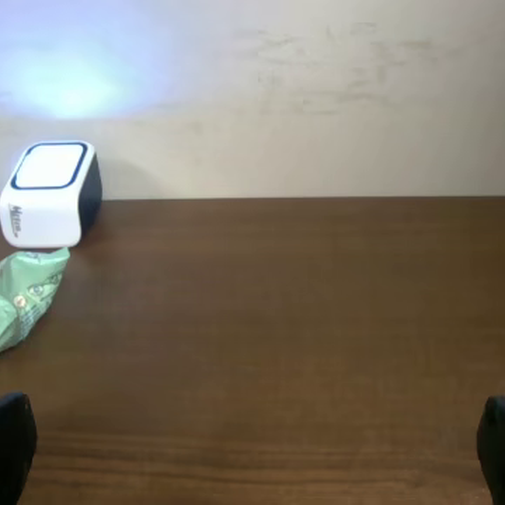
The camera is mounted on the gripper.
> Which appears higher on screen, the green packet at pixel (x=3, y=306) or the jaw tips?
The green packet at pixel (x=3, y=306).
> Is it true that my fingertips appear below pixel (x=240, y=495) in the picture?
No.
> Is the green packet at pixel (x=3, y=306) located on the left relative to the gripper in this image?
Yes.
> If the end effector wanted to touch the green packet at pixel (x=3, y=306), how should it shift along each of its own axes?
Left by 0.197 metres, down by 0.115 metres, forward by 0.229 metres.
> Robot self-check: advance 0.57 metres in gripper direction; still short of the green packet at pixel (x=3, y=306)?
No.
